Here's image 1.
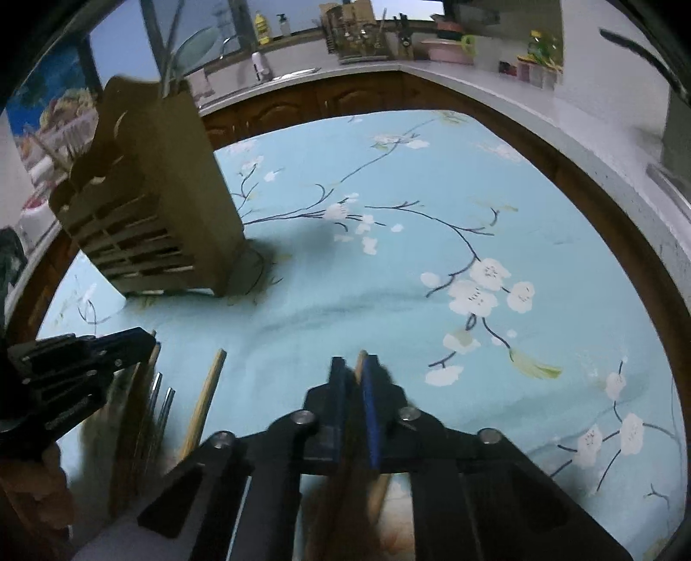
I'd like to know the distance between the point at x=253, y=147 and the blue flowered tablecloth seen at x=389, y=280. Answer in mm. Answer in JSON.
{"result_mm": 348}
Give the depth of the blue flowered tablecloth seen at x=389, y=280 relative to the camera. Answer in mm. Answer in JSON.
{"result_mm": 157}
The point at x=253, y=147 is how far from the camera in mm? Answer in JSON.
{"result_mm": 354}
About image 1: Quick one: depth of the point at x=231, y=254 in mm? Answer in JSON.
{"result_mm": 186}
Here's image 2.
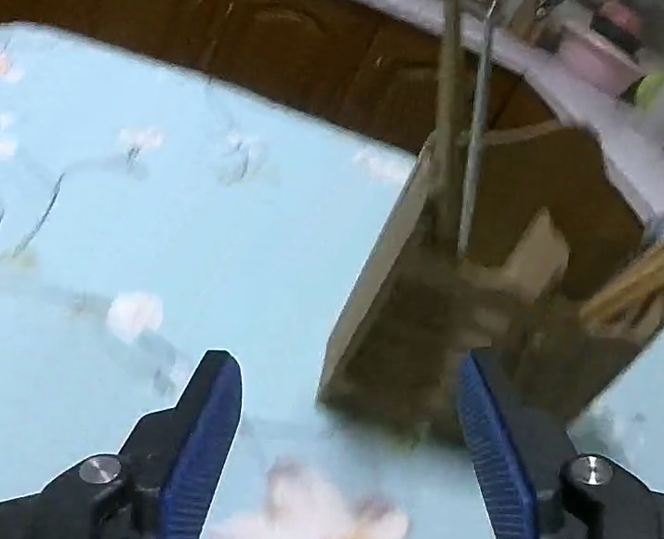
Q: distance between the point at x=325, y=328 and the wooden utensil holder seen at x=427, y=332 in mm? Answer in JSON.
{"result_mm": 99}
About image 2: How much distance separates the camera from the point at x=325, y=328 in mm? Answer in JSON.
{"result_mm": 363}
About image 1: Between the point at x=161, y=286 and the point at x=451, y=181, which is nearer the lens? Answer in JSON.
{"result": "point at x=161, y=286"}
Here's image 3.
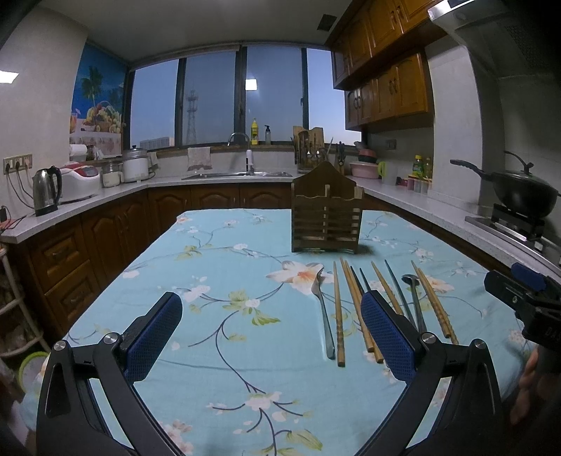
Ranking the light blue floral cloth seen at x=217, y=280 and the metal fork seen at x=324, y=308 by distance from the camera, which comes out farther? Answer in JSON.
{"result": "light blue floral cloth"}
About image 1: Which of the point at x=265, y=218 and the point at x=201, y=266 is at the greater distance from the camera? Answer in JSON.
{"result": "point at x=265, y=218"}
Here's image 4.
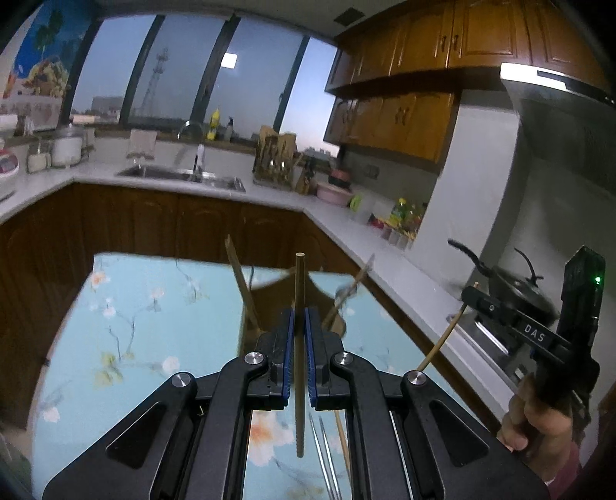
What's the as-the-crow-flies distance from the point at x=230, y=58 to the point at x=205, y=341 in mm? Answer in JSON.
{"result_mm": 2058}
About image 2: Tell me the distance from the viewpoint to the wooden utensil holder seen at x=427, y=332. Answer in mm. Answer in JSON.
{"result_mm": 278}
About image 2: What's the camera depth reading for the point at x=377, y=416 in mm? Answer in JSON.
{"result_mm": 323}
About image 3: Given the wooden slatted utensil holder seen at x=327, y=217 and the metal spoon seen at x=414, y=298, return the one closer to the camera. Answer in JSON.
{"result": "metal spoon"}
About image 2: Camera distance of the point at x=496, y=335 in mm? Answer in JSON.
{"result_mm": 274}
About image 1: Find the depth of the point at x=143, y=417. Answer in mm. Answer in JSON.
{"result_mm": 119}
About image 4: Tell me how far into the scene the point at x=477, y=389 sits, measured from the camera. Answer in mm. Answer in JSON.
{"result_mm": 357}
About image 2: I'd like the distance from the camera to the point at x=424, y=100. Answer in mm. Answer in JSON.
{"result_mm": 1301}
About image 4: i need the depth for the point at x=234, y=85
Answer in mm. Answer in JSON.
{"result_mm": 1530}
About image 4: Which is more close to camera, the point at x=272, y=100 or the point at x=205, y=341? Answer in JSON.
{"result": "point at x=205, y=341"}
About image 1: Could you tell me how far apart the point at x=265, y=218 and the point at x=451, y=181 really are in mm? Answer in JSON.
{"result_mm": 171}
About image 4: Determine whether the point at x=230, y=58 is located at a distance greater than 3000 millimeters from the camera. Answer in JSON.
{"result": false}
